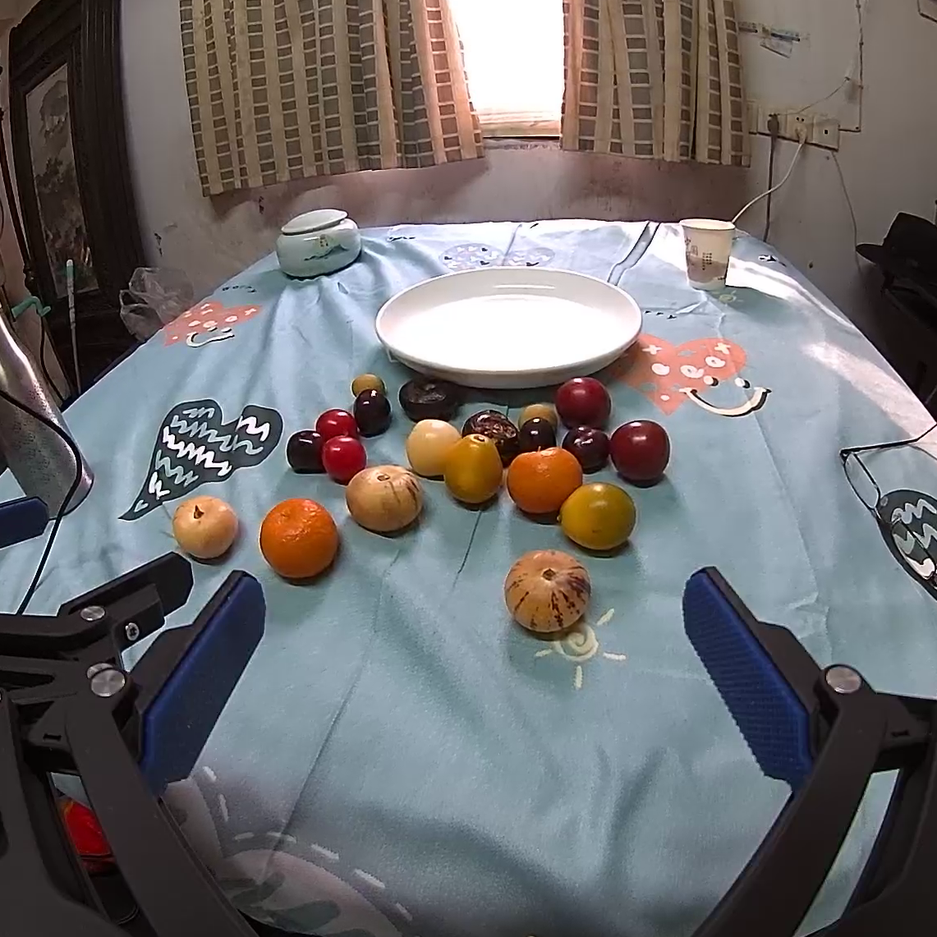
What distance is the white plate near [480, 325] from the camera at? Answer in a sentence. The white plate near [480, 325] sits 51.9cm from the camera.
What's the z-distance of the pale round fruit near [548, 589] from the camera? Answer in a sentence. Looking through the camera, the pale round fruit near [548, 589] is about 22.5cm away.
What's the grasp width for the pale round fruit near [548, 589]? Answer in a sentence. Edge to edge, the pale round fruit near [548, 589] spans 4.1cm.
